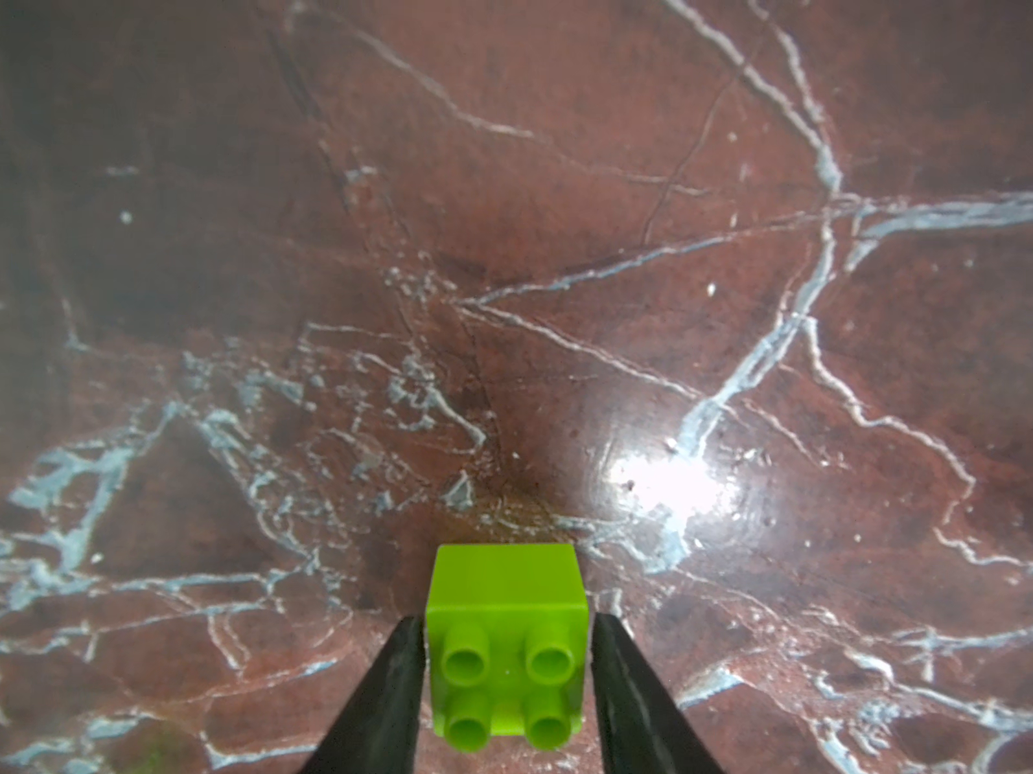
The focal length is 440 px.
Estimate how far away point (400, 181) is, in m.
0.08
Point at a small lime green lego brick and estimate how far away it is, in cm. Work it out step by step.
Location: (505, 608)
Opposite edges: (429, 648), (585, 647)
Apparent span = √((585 − 429)² + (648 − 647)²) = 156 px
Physical span ≈ 3.0 cm
Distance = focal length × physical span / apparent span = 440 × 3.0 / 156 = 8.5 cm
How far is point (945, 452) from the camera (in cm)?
9.8
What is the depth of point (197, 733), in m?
0.12
